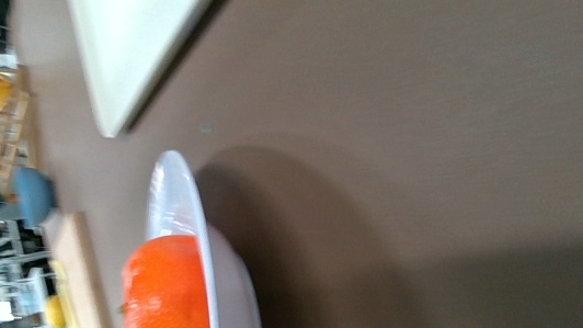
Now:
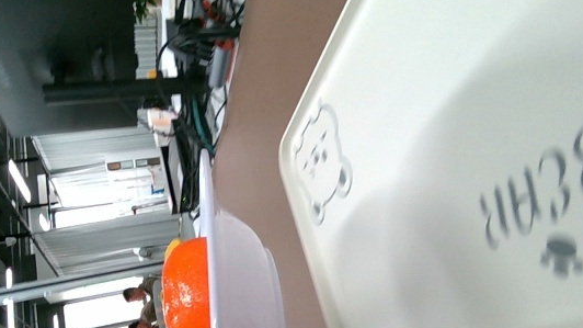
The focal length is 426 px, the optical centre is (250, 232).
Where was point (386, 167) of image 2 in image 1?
out of view
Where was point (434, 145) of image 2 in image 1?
out of view
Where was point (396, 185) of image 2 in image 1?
out of view
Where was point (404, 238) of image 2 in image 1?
out of view
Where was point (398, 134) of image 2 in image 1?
out of view
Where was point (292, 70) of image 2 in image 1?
out of view
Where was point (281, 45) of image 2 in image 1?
out of view
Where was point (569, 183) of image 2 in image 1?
out of view
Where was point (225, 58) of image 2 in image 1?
out of view
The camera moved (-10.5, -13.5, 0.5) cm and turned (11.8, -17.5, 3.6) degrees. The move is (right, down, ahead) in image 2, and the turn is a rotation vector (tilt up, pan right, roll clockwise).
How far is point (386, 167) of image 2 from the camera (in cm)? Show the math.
Match in image 1: out of view, so can't triangulate
Depth ≈ 32.7 cm
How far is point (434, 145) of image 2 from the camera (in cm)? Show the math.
Match in image 1: out of view, so can't triangulate
Depth ≈ 27.4 cm
